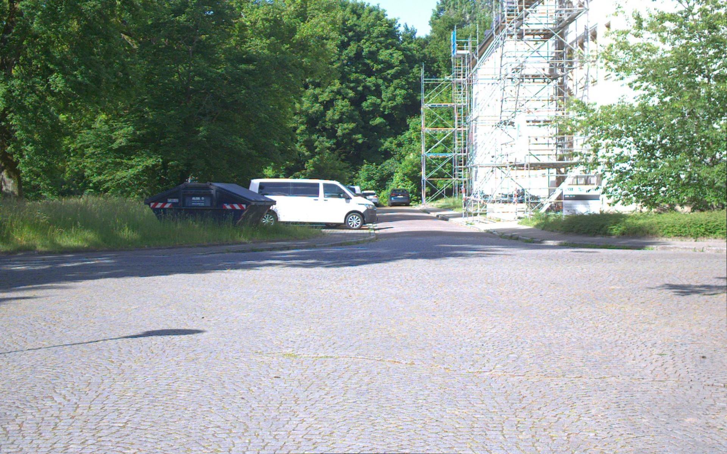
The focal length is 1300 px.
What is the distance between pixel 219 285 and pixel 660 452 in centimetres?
1237

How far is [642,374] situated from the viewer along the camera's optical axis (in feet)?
34.2

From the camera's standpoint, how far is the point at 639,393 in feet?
31.1

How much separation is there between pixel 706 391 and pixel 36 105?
146ft

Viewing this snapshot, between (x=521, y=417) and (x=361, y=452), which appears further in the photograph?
(x=521, y=417)

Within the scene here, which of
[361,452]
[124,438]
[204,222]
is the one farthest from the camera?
[204,222]

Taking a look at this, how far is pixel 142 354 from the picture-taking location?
37.6 feet

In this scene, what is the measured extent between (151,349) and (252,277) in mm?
8947

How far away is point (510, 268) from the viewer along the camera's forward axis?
22181 millimetres

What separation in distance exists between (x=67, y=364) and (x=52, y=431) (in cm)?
291

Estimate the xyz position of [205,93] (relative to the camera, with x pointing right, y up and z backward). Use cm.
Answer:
(-848, 700, -7063)

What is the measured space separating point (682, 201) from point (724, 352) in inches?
1140

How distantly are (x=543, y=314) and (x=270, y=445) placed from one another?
7736mm

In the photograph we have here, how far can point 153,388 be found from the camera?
953cm

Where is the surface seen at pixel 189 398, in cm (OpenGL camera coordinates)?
(-121, -124, -916)

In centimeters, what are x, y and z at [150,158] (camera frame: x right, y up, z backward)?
(-1088, 328, -6688)

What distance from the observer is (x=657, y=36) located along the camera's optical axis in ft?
124

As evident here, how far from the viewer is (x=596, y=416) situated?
8.42m

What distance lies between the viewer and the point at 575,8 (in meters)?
57.2

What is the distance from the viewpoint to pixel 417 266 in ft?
73.7

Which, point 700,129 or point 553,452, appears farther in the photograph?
point 700,129

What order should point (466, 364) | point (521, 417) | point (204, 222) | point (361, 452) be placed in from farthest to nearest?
point (204, 222), point (466, 364), point (521, 417), point (361, 452)

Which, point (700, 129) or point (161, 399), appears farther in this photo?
point (700, 129)
